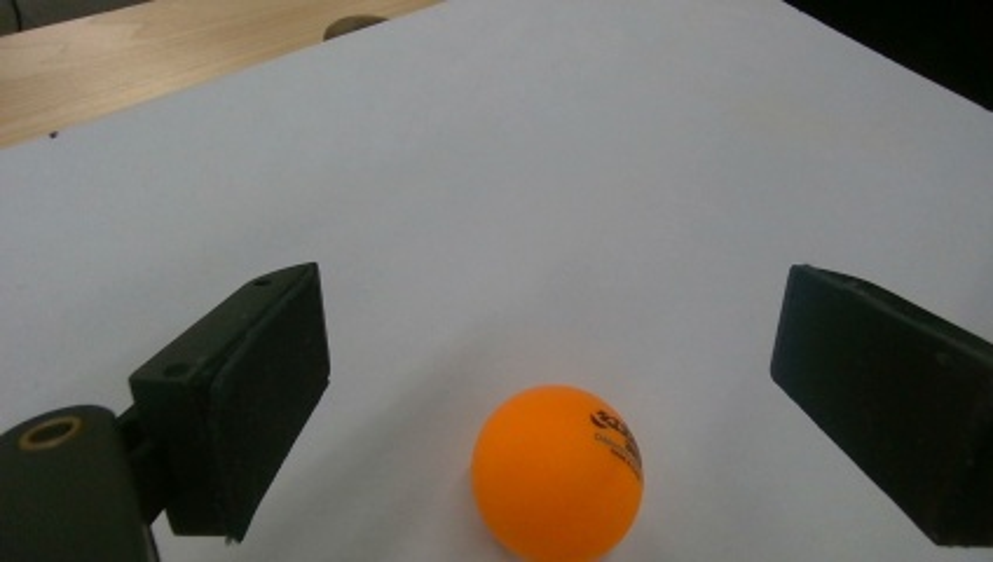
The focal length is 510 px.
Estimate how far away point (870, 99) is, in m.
0.287
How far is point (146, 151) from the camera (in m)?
0.183
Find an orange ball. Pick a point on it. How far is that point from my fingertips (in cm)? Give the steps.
Where the fingertips would meet: at (542, 290), depth ≈ 11.2 cm
Orange ball: at (556, 457), depth ≈ 10.7 cm
Forward = object depth - fingertip depth = 10.7 - 11.2 = -0.5 cm
Right of the fingertips ≈ 0.3 cm
Down from the fingertips ≈ 3.5 cm
Distance = √(forward² + right² + down²) = √((-0.5)² + 0.3² + 3.5²) = 3.5 cm
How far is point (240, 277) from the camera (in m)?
0.161
